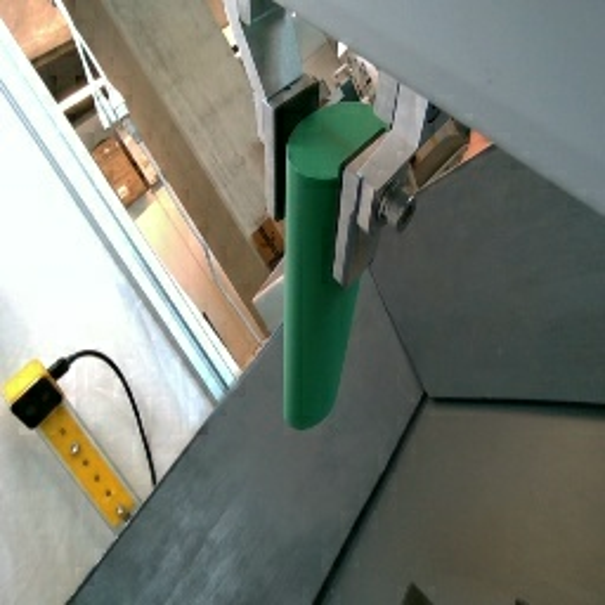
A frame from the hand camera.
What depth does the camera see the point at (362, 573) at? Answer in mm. Approximately 355 millimetres.
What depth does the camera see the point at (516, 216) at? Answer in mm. Approximately 366 millimetres.
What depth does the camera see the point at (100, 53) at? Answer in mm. Approximately 3097 millimetres.
